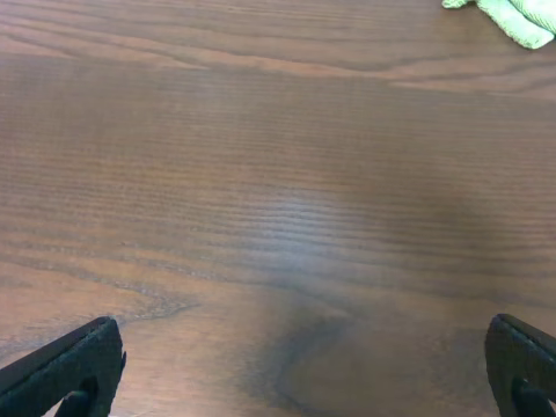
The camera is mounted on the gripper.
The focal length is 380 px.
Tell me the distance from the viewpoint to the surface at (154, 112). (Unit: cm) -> About 26.4 centimetres
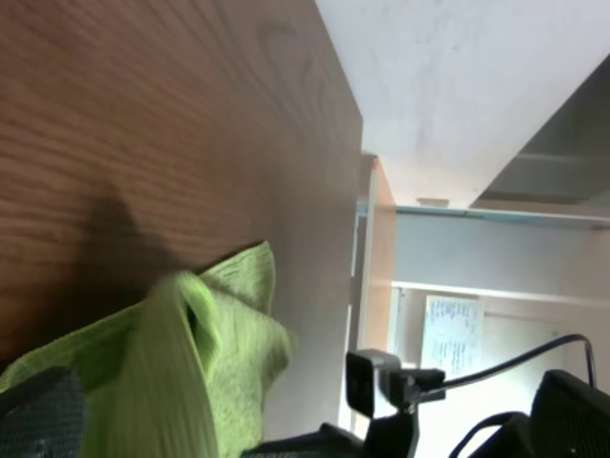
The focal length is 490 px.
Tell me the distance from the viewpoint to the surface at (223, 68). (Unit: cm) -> About 30.8 centimetres
